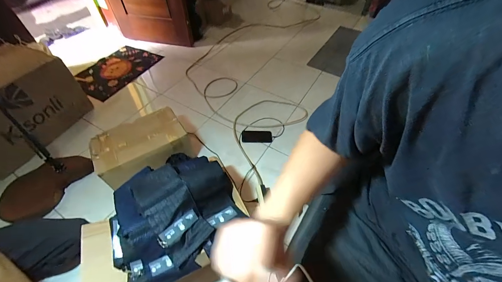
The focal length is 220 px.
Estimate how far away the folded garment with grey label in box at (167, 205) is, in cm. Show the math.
Opposite edges: (143, 176), (182, 236)
Actual span parallel to the image plane: about 22.0 cm
Apparent span = sqrt((182 - 143)^2 + (236 - 176)^2) = 72 px
Depth = focal length * actual span / apparent span = 220 * 22.0 / 72 = 67.2 cm
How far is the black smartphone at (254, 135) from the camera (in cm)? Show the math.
Opposite edges: (240, 136), (272, 137)
Actual span parallel to the image plane: about 17.5 cm
Apparent span = sqrt((272 - 240)^2 + (137 - 136)^2) = 32 px
Depth = focal length * actual span / apparent span = 220 * 17.5 / 32 = 120.3 cm
